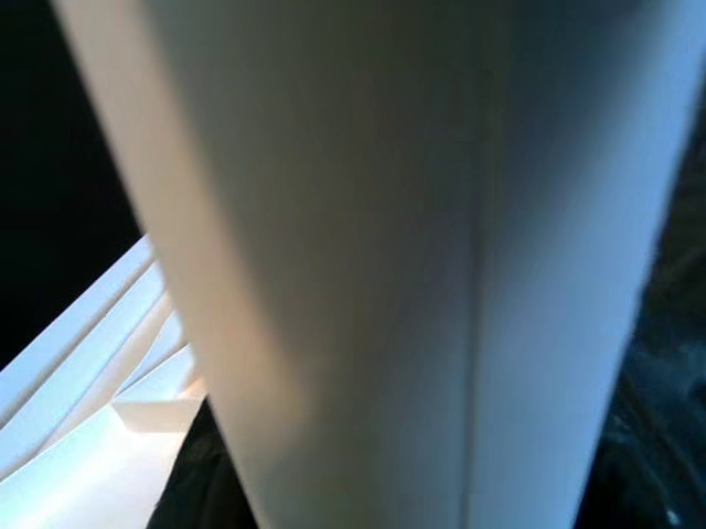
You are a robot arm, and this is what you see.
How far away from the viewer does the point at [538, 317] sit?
6.2 cm.
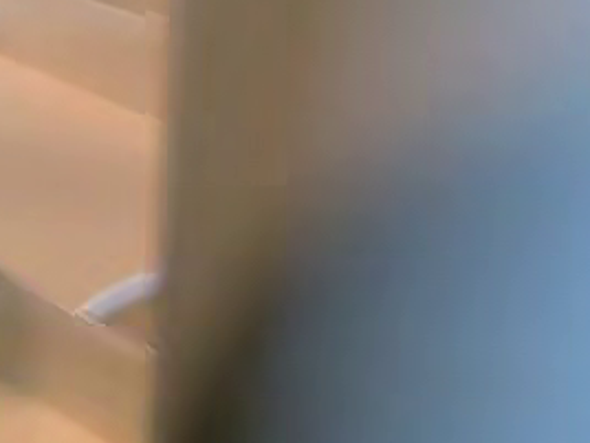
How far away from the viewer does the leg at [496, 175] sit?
5.5 cm.
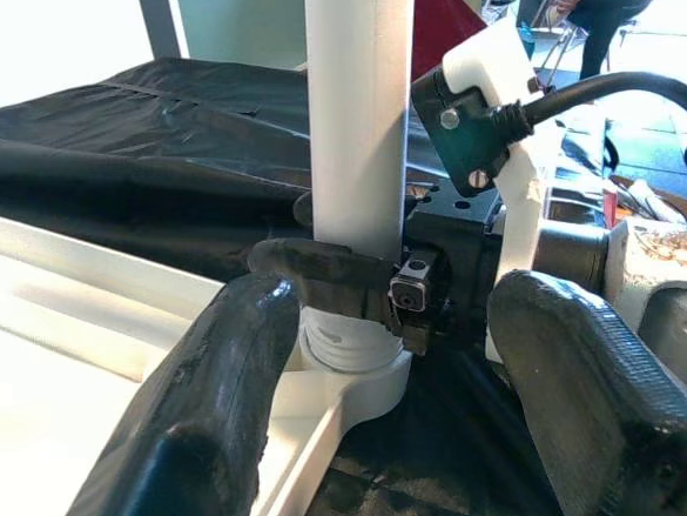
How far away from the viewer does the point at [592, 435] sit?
6.4 cm.
